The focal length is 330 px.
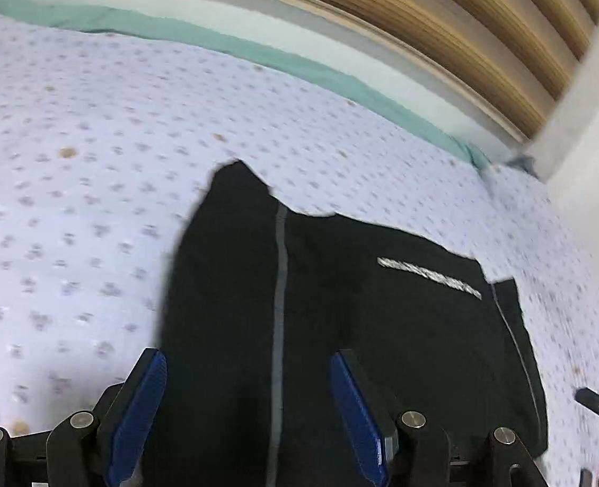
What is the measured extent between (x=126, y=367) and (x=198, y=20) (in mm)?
811

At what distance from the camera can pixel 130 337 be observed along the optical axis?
0.753 feet

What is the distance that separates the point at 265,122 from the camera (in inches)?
21.95

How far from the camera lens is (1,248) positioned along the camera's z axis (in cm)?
21.3

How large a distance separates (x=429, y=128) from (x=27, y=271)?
1.012m

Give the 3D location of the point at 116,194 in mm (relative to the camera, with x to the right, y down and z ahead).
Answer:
(-201, -58, 322)

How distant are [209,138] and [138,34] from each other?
408mm

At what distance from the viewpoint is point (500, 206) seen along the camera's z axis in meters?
0.845

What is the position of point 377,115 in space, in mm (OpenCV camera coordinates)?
(211, -330, 793)

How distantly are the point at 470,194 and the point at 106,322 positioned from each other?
86.9 centimetres

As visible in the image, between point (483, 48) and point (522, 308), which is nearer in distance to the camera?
point (522, 308)

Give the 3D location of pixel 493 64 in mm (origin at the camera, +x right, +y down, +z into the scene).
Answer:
(610, -541, 756)

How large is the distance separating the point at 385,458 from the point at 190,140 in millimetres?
461

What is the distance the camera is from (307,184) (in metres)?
0.501

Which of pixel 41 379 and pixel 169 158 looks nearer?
pixel 41 379

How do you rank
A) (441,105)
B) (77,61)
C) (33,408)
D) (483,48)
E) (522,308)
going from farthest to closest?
(441,105) > (483,48) > (522,308) > (77,61) > (33,408)

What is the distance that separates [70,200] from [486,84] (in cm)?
108.1

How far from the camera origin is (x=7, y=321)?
0.591ft

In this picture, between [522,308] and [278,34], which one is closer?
[522,308]

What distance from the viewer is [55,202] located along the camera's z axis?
27.5 centimetres

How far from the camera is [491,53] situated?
729 mm

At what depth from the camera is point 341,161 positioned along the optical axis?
596 millimetres

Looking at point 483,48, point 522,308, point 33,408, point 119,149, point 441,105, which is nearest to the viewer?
point 33,408
